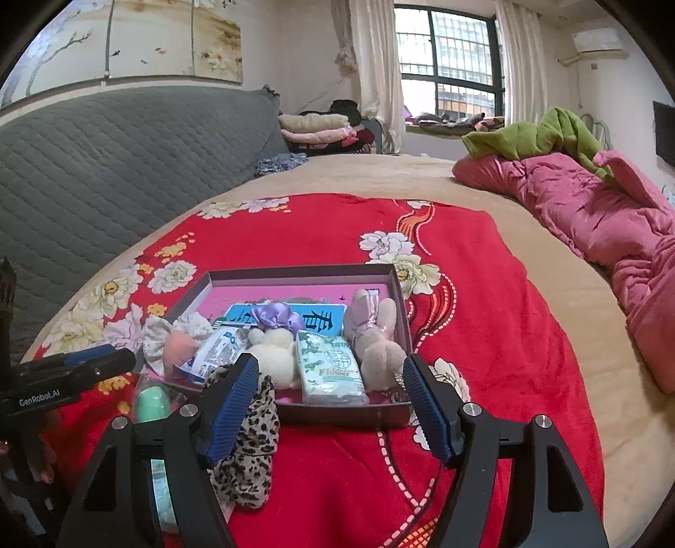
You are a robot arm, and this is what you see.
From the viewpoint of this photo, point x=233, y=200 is 85.4 cm away.
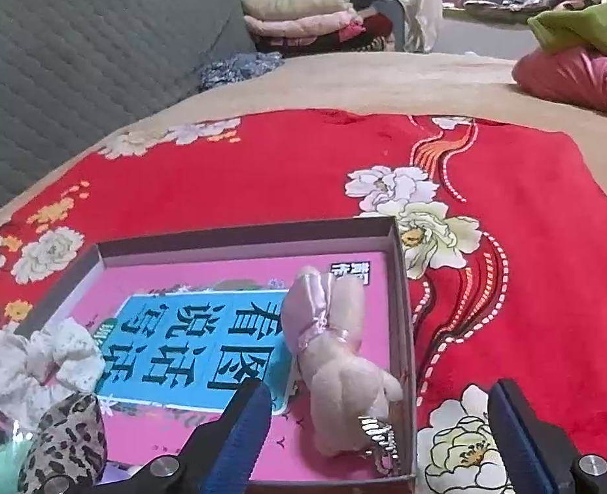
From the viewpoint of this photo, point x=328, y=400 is 16.1 cm away.
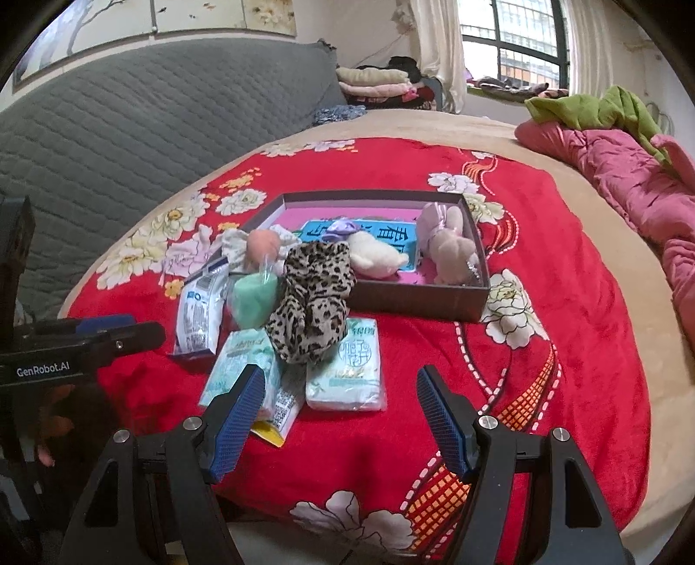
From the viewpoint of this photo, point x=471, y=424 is 7.4 cm away.
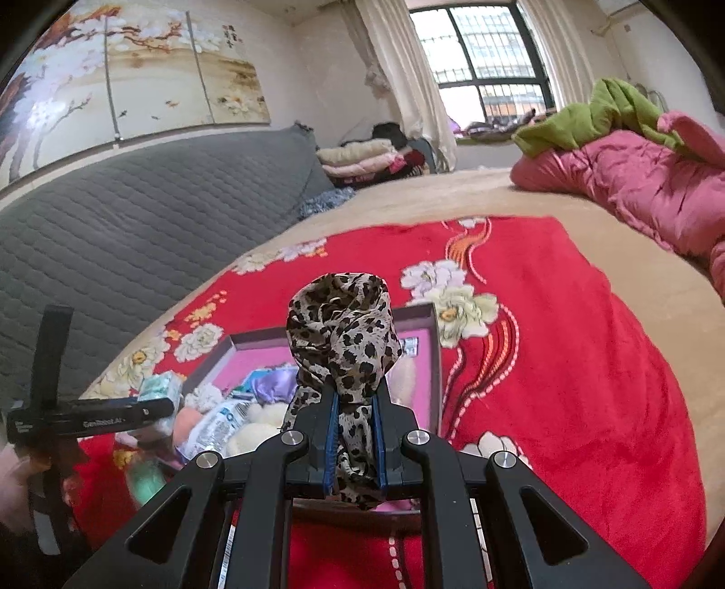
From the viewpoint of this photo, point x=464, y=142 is 220.7 cm away.
